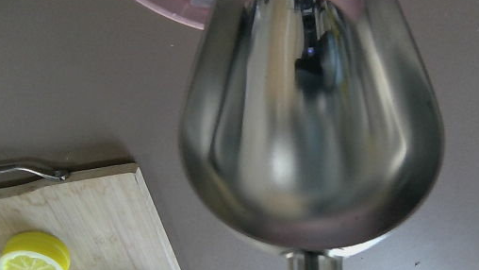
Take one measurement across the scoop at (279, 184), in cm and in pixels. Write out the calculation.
Physical span ≈ 7.3 cm
Edge pixels: (193, 187), (433, 180)
Span in pixels = √((433 - 193)² + (187 - 180)²) = 240 px
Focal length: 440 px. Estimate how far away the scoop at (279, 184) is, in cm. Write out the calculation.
Depth = focal length · physical span / span in pixels = 440 · 7.3 / 240 = 13.4 cm
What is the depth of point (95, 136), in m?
0.37
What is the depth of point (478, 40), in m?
0.36
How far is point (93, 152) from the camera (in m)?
0.38
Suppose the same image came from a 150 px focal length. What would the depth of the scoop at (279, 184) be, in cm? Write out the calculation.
Depth = focal length · physical span / span in pixels = 150 · 7.3 / 240 = 4.6 cm
